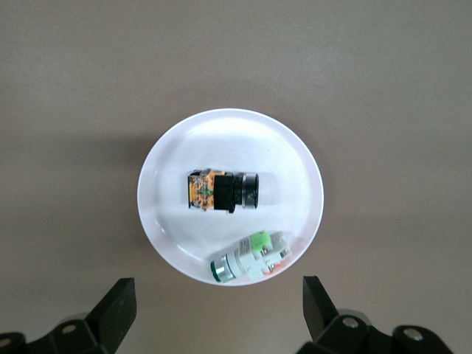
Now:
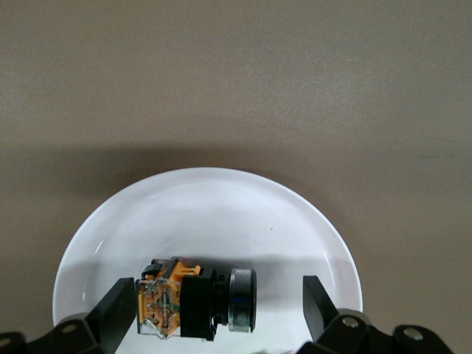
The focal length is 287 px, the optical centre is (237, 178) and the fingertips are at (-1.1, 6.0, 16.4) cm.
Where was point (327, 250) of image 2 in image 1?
[303, 164]
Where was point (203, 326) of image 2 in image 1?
[227, 203]
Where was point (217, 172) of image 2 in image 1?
[235, 112]
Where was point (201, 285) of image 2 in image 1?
[226, 179]
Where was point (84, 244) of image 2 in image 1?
[154, 158]
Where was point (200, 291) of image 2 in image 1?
[226, 182]
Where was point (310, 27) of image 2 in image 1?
[293, 20]
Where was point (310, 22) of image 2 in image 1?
[293, 17]
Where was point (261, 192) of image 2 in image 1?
[262, 125]
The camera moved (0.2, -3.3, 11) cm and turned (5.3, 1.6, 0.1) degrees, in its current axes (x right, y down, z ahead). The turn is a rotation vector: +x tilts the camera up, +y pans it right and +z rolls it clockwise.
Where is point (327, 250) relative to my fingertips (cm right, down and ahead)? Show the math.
Same point in image 1: (303, 164)
Lens distortion: small
Corrected for the turn = (303, 164) rotated by (-5.3, -1.6, -0.1) degrees = (295, 190)
Shift in y = 190 - 250 = -60 px
Pixels from centre = 190 - 178 = 12 px
Depth = (focal length * move down - pixels from centre * move ahead) / shift = (287 * (-3.3) - 12 * 11) / (-60) = (-947.1 - 132) / (-60) = -1079.1 / (-60) = 18.0 cm
Right of the camera = (x - centre x) * depth / focal length = (327 - 237) * 18.0 / 287 = 5.6 cm
Down from the camera = (y - centre y) * depth / focal length = (250 - 178) * 18.0 / 287 = 4.5 cm
Offset = (right, down, depth) - fingertips = (5.6, 4.5, 18.0) - (-1.1, 6.0, 16.4) = (6.7, -1.5, 1.6) cm
Between the fingers? no
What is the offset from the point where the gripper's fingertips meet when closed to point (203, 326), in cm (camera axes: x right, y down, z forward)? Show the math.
Same point in image 1: (227, 203)
Lens distortion: small
Corrected for the turn = (227, 203) rotated by (-5.3, -1.6, -0.1) degrees = (219, 230)
Shift in y = 230 - 326 = -96 px
Pixels from centre = 230 - 178 = 52 px
Depth = (focal length * move down - pixels from centre * move ahead) / shift = (287 * (-3.3) - 52 * 11) / (-96) = (-947.1 - 572) / (-96) = -1519.1 / (-96) = 15.8 cm
Right of the camera ≈ -1.9 cm
Down from the camera ≈ 8.3 cm
Offset = (right, down, depth) - fingertips = (-1.9, 8.3, 15.8) - (-1.1, 6.0, 16.4) = (-0.8, 2.3, -0.6) cm
Between the fingers? no
